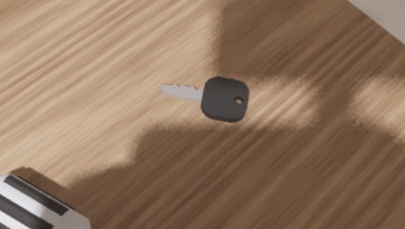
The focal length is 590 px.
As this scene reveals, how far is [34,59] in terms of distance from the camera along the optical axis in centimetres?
26.2

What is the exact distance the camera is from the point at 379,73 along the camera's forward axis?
0.906 ft

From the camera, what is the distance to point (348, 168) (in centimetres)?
25.1

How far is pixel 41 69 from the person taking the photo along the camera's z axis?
0.852 ft

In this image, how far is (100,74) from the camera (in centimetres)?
26.1

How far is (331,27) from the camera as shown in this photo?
287mm

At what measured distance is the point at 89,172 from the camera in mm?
239

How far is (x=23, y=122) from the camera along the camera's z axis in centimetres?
24.7
